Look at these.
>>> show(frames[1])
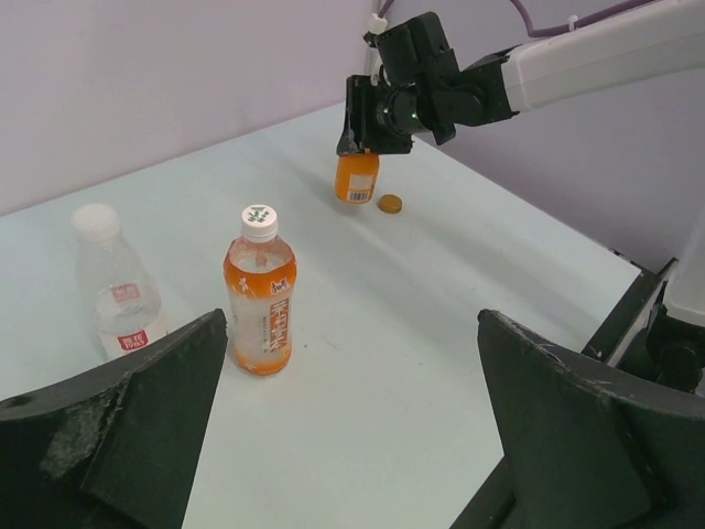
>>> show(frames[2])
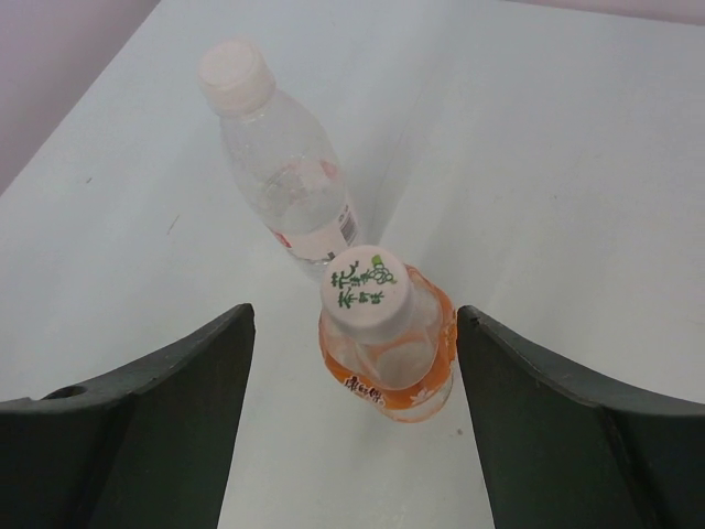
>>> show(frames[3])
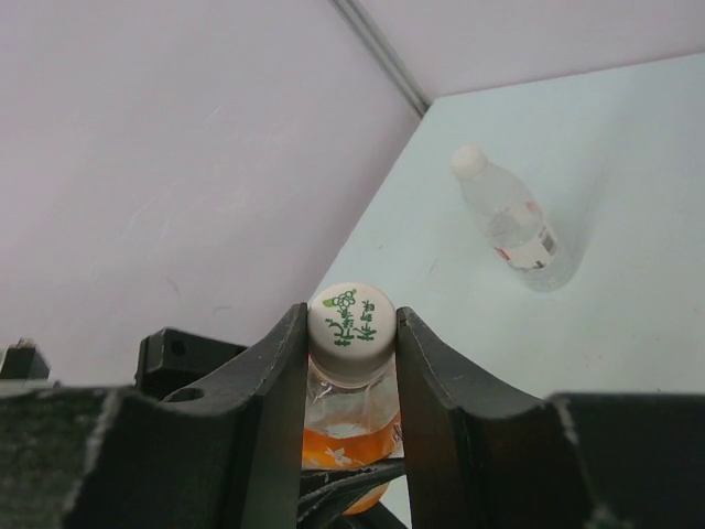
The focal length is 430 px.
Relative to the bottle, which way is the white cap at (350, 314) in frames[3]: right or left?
left

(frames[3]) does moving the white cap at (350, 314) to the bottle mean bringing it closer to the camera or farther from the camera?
farther

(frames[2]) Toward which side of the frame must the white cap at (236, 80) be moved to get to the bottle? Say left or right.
right

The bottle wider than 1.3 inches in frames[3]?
yes

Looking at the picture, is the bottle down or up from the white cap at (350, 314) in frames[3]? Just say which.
up

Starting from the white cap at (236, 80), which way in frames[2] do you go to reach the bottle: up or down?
down

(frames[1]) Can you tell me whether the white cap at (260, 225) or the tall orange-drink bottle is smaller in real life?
the white cap

